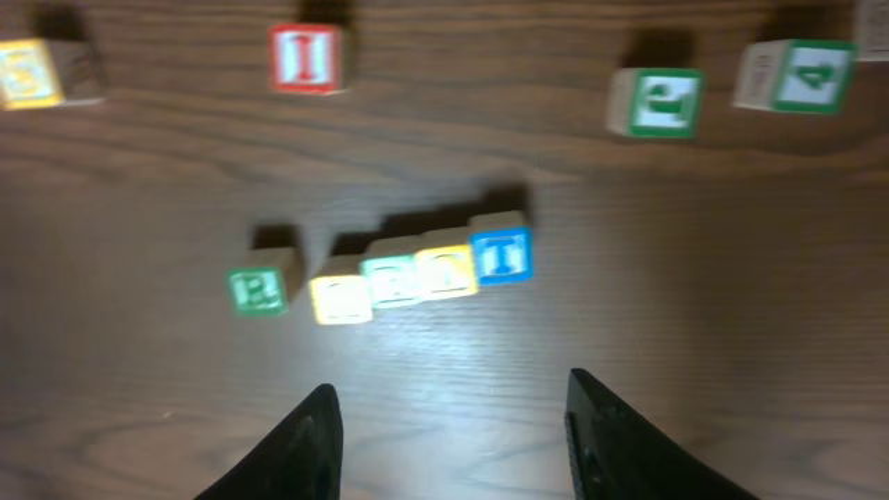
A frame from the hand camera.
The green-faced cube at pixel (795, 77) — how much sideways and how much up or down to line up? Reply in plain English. Go 6.2 in to the right and 2.3 in up.
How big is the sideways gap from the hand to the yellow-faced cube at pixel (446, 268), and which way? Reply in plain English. Roughly 0.1 in to the right for the yellow-faced cube at pixel (446, 268).
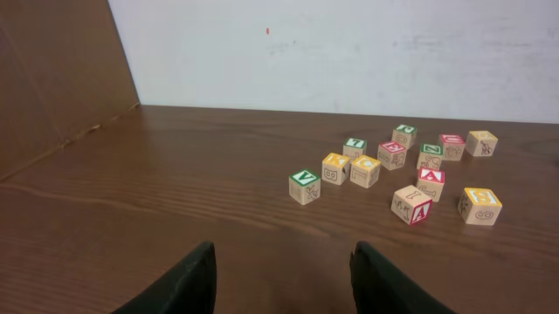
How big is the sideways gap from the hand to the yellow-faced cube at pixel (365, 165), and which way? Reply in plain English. Roughly 4.4 in to the right for the yellow-faced cube at pixel (365, 165).
